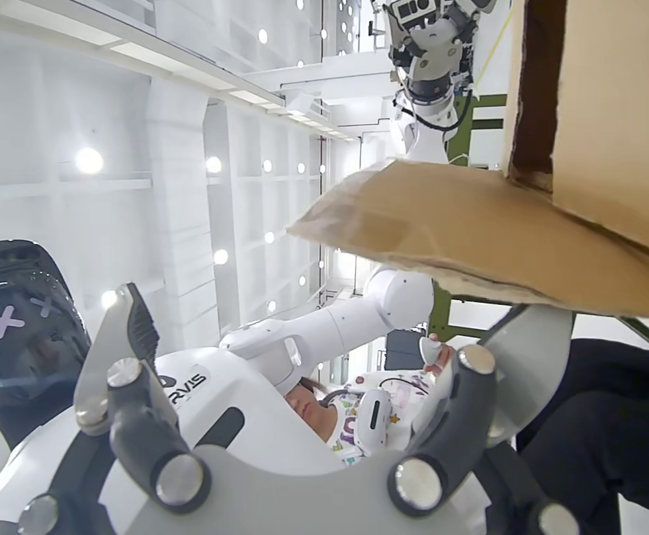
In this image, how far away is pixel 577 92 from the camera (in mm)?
127

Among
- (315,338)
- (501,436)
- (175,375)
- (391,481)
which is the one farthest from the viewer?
(315,338)

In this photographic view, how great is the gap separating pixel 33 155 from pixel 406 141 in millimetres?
4269

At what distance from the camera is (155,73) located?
390.9cm

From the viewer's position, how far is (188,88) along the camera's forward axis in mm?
4255

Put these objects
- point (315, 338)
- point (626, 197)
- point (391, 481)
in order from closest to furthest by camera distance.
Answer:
point (391, 481)
point (626, 197)
point (315, 338)

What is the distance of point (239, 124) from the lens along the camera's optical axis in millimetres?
5184

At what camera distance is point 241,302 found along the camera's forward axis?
541.0cm

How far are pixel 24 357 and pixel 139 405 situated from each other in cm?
40.3

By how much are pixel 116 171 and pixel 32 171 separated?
868 millimetres

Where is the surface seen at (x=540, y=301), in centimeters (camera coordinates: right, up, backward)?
(5.8, -0.9, -8.5)

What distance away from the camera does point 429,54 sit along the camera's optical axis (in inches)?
15.51

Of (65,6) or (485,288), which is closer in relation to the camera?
(485,288)

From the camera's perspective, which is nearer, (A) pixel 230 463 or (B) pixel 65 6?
(A) pixel 230 463

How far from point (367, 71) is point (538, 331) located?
5.97 metres

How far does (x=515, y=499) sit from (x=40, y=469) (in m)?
0.35

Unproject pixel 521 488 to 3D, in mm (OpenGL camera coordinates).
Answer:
(47, -53, -74)

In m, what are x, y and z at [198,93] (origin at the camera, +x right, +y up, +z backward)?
(-1.860, 2.558, -4.402)

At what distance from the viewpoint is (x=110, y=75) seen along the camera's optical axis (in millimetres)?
3525

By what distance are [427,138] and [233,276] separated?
517.9cm

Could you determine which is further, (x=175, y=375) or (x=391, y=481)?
(x=175, y=375)

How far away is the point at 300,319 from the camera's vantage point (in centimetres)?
53.7

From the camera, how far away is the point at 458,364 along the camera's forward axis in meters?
0.08
